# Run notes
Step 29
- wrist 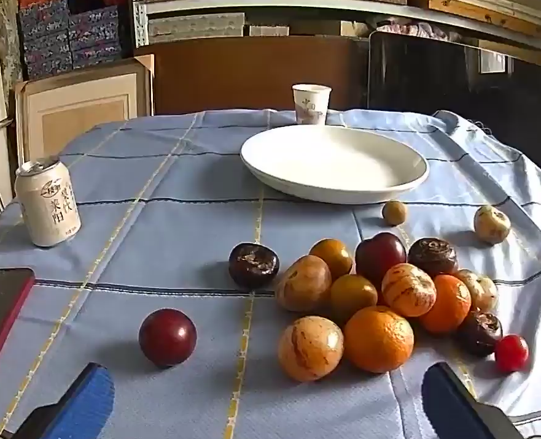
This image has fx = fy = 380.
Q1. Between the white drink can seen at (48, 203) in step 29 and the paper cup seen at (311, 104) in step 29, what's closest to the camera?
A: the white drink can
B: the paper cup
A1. A

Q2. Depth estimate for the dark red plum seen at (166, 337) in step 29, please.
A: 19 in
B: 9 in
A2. B

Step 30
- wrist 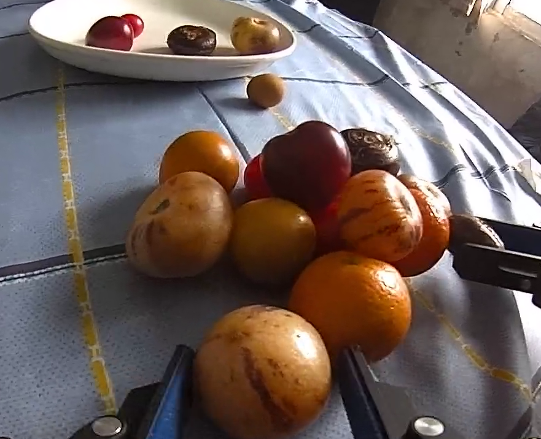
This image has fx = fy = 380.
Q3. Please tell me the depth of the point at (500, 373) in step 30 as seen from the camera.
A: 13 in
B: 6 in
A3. B

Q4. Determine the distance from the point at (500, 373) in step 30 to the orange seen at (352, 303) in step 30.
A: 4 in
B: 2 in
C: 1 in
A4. A

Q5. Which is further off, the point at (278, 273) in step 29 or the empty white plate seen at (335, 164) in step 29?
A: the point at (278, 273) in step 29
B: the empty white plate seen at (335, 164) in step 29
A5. B

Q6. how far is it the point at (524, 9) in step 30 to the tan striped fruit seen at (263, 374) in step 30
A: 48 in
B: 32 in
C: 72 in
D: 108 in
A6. C

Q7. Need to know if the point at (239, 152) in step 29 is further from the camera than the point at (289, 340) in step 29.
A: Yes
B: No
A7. A

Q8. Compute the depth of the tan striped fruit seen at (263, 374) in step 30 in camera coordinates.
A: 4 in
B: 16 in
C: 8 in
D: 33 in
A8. A

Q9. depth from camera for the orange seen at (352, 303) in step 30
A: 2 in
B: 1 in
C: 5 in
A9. C

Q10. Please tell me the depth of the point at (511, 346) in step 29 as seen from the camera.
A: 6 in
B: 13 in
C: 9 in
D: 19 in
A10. C

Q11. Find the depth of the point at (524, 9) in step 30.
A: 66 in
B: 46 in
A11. B

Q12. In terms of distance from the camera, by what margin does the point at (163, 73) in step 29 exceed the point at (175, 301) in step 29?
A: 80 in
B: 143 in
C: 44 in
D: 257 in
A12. C

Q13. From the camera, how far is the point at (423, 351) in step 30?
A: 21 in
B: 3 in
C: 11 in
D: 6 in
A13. D

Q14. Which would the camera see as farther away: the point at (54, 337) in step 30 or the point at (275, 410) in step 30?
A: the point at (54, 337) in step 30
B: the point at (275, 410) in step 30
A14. A

